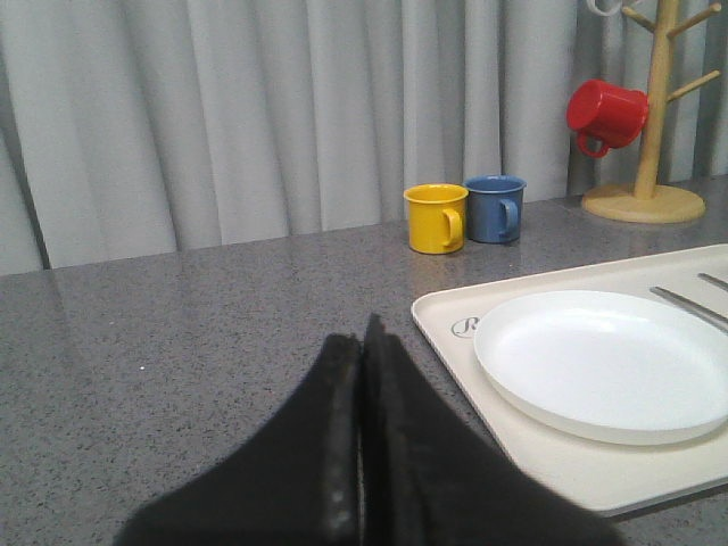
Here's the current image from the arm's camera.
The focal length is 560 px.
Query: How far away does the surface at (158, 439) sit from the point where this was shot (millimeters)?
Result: About 387 mm
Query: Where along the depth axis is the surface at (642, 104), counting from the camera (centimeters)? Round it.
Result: About 68 cm
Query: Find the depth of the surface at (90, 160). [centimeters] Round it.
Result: About 67 cm
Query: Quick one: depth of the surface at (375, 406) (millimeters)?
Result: About 95 mm
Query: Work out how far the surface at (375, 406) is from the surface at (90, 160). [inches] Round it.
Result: About 27 in
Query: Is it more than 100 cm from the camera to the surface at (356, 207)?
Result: No
